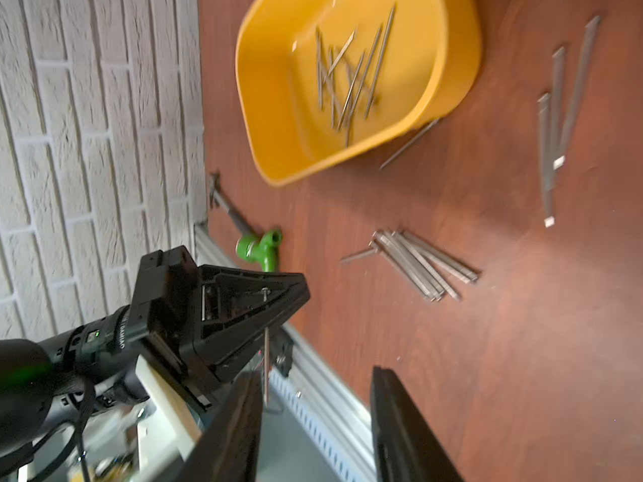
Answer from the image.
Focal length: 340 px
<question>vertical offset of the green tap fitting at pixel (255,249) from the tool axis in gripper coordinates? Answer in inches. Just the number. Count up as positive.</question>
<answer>-7.8</answer>
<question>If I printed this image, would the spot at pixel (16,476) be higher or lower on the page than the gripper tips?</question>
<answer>lower</answer>
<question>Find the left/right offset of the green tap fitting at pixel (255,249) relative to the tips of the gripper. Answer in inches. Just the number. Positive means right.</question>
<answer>-3.7</answer>
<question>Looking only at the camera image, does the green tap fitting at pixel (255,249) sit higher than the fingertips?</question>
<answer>yep</answer>
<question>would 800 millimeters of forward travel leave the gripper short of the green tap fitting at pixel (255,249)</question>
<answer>nope</answer>
